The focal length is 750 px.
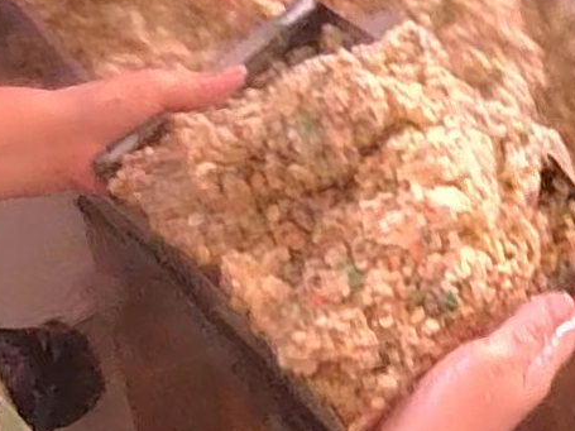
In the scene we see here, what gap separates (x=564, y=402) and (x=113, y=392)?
71.1cm

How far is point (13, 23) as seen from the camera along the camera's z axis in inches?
38.83

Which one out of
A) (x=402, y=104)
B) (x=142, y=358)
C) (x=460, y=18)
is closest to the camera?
(x=402, y=104)

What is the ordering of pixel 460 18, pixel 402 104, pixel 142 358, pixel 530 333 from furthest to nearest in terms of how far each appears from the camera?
pixel 142 358 → pixel 460 18 → pixel 402 104 → pixel 530 333

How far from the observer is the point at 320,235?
0.43m

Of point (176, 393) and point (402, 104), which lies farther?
point (176, 393)

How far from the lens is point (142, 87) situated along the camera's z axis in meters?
0.49

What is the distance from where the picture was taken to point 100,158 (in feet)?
1.59

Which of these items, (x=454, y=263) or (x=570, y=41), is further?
(x=570, y=41)

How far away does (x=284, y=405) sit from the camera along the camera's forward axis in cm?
124.8

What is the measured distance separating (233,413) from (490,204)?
3.016 ft

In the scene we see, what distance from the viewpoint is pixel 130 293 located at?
1254 mm

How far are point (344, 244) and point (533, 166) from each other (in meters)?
0.13

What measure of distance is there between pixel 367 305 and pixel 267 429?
0.90 meters

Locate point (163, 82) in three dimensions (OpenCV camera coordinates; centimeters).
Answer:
(-7.9, -8.5, 49.0)

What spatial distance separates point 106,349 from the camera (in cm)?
125.5

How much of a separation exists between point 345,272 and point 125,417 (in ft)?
3.08

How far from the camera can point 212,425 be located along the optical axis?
4.114 ft

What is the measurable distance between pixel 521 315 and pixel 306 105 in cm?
16.3

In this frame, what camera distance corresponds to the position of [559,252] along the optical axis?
18.62 inches

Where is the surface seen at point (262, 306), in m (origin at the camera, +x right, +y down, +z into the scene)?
(-0.014, 0.050, 0.414)

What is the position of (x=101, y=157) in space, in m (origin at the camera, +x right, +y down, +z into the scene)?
(-0.116, -0.036, 0.484)

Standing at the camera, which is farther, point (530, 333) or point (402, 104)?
point (402, 104)
